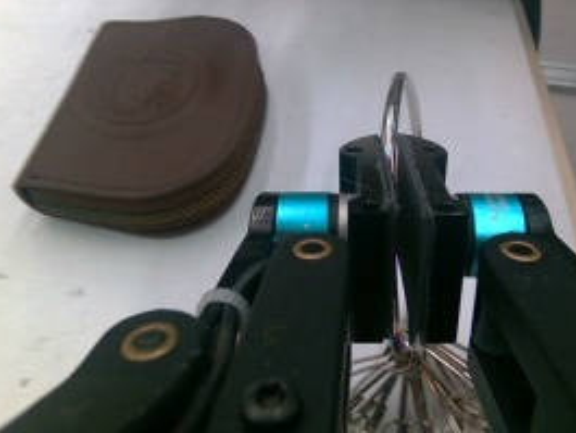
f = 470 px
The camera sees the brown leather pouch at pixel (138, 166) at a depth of 174 millimetres.
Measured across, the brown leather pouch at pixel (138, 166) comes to 86 millimetres.
